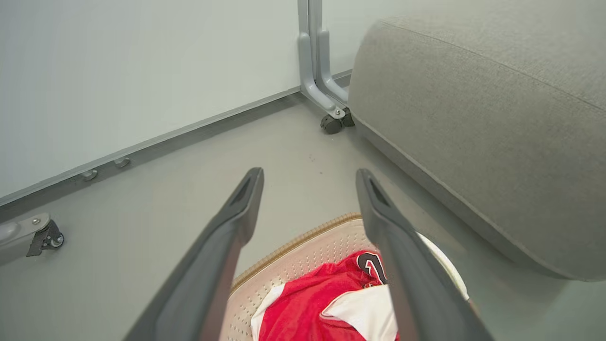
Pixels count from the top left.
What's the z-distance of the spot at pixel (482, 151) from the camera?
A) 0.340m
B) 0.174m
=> A
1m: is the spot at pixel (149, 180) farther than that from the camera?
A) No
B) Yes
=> A
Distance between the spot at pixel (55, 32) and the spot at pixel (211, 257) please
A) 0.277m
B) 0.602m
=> B
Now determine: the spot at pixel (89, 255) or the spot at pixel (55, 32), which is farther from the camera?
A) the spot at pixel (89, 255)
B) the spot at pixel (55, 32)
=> A
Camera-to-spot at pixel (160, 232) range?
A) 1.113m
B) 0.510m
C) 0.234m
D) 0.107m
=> B
